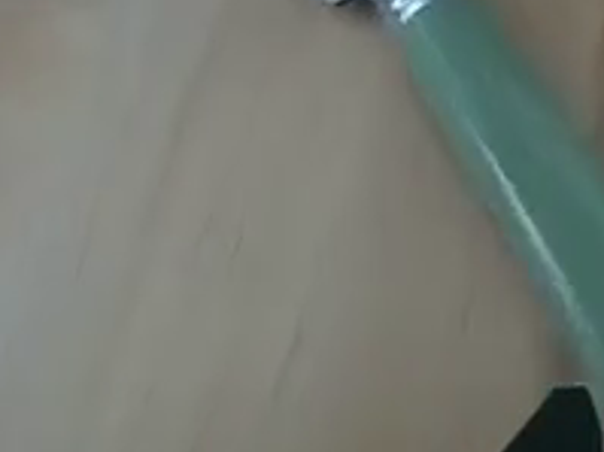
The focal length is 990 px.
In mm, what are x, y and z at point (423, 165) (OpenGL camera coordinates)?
(17, 8, -133)

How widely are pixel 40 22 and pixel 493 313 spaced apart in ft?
0.261

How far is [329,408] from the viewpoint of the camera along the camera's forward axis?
5.05 inches

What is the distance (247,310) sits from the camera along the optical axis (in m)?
0.135

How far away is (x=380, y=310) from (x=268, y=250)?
18 millimetres

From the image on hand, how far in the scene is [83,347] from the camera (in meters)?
0.139

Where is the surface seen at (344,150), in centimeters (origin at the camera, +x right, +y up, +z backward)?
(0.6, 1.0, -13.7)

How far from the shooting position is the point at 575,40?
13.2 cm

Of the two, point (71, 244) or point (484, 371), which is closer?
point (484, 371)

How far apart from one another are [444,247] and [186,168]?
0.038m

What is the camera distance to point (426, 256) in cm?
12.9

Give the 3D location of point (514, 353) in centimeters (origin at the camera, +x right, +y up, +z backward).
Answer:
(2.7, -1.6, -12.3)

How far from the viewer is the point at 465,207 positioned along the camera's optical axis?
130 millimetres

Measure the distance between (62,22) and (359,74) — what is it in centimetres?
4.5

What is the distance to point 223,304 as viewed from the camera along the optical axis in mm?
136

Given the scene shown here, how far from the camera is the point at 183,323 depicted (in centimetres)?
13.7

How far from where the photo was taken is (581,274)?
119 millimetres

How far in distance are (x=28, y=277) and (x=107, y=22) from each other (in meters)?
0.038
